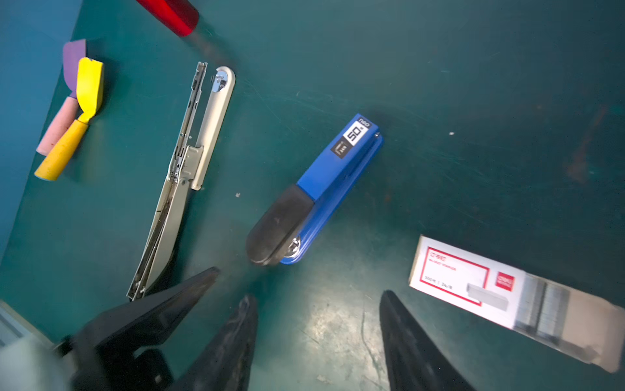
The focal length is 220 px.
<question>What's your best estimate of how long the blue stapler is?
[a] 13.6 cm
[b] 23.8 cm</question>
<answer>a</answer>
<question>Which sits further from the lens, the yellow spatula or the blue stapler?
[a] the blue stapler
[b] the yellow spatula</question>
<answer>b</answer>
